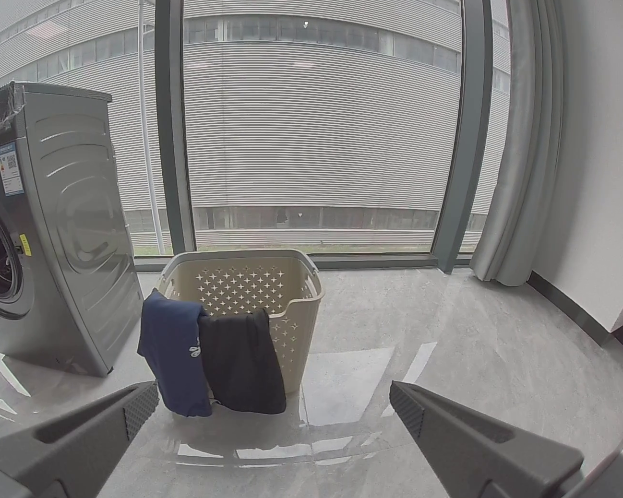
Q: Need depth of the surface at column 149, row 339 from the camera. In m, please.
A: 0.424 m
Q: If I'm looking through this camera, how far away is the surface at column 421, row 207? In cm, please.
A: 144.2 cm
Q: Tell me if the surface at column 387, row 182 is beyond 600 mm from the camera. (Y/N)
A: Y
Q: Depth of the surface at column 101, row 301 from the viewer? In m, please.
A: 0.569 m
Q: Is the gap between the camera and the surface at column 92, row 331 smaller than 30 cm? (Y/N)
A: N
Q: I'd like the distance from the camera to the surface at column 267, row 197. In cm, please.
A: 122.8 cm
